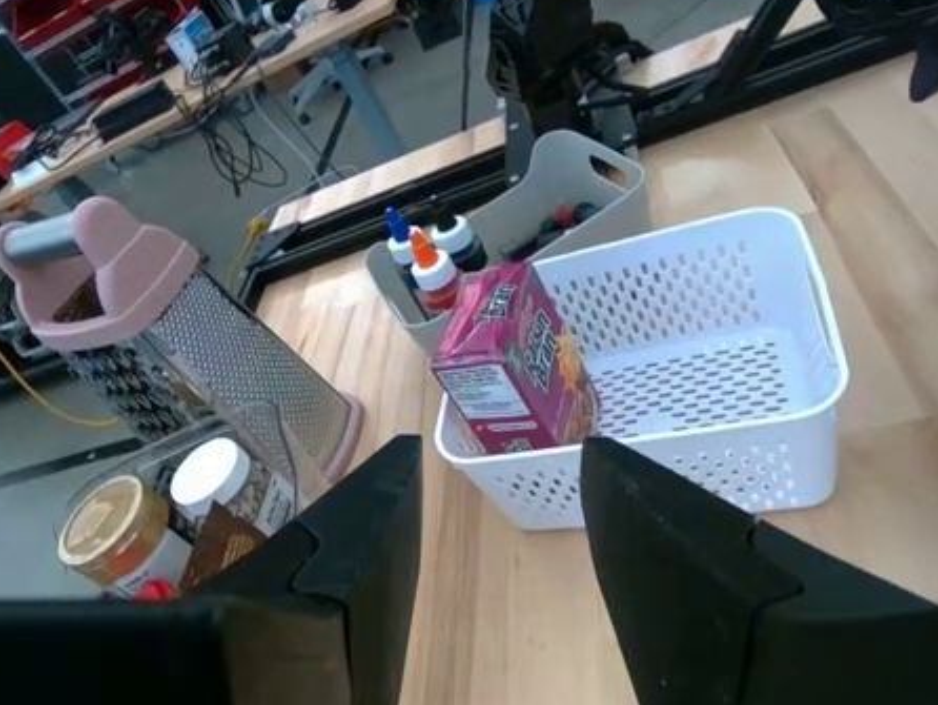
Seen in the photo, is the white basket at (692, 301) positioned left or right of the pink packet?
right
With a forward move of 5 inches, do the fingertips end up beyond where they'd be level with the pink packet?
no
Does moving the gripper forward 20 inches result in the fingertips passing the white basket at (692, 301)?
yes
